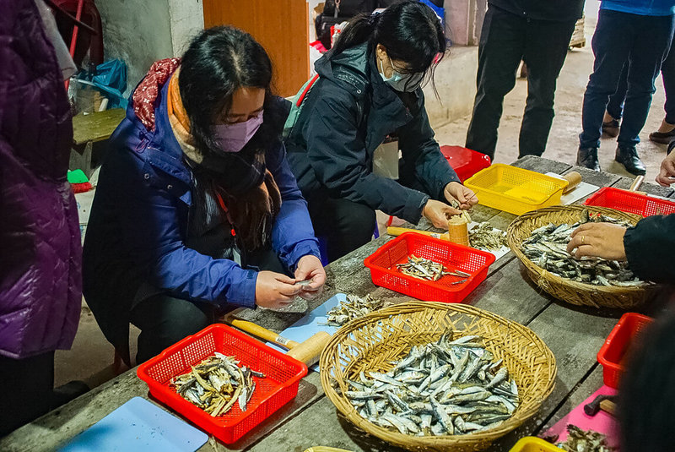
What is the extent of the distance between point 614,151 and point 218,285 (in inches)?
203

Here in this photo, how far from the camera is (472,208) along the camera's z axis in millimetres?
3016

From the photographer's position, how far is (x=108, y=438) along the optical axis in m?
1.60

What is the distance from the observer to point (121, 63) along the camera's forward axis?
16.4ft

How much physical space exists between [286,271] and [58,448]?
1237 mm

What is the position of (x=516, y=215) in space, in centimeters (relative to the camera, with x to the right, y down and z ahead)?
(84, -5, 293)

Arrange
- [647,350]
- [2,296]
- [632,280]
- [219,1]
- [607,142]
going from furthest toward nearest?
[607,142] > [219,1] > [632,280] > [2,296] > [647,350]

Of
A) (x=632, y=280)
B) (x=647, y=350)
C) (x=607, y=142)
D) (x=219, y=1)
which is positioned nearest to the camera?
(x=647, y=350)

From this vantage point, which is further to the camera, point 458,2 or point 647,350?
point 458,2

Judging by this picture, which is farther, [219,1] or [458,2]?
[458,2]

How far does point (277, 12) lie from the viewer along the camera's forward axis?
16.6 ft

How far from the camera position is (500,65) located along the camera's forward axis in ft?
15.9

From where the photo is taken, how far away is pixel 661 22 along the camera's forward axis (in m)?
4.86

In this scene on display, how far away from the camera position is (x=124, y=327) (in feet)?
7.77

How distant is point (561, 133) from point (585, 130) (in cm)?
144

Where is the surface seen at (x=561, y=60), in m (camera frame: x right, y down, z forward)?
(1.72, -1.27, 4.80)

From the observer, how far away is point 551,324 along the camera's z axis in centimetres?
209

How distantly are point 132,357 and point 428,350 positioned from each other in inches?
74.6

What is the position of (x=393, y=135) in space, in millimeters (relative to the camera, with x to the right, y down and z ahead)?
(298, -479, 3311)

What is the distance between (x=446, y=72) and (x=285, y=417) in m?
5.76

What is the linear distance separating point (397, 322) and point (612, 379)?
0.63 meters

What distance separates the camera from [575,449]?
60.6 inches

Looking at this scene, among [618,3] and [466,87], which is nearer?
[618,3]
